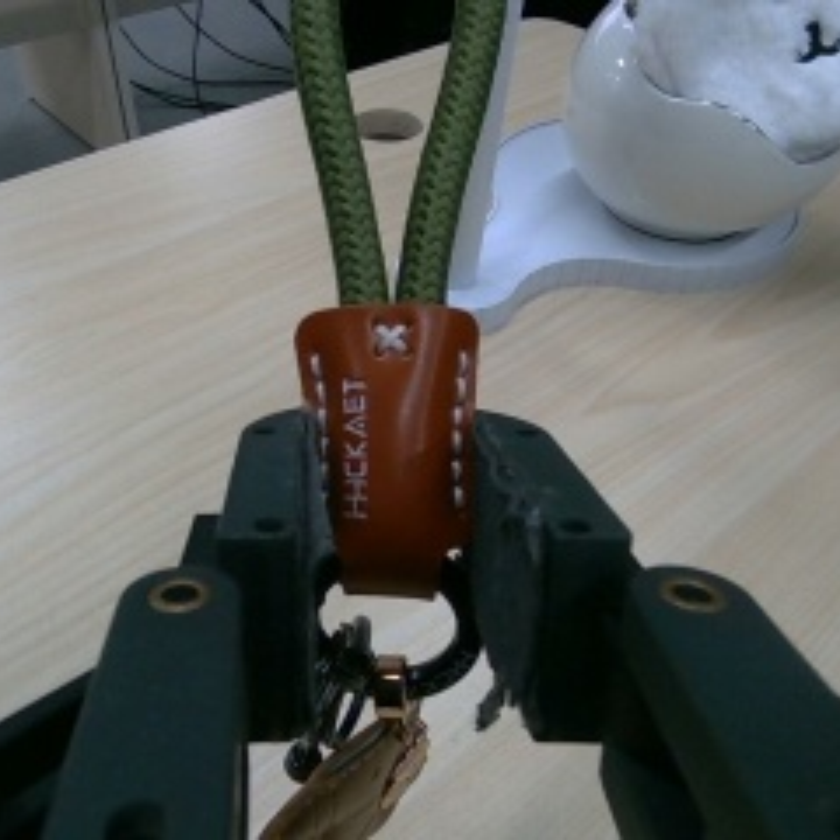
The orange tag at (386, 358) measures 1.9 cm across.
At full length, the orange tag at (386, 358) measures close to 3.6 cm.
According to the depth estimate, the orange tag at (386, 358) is 9.3 cm from the camera.
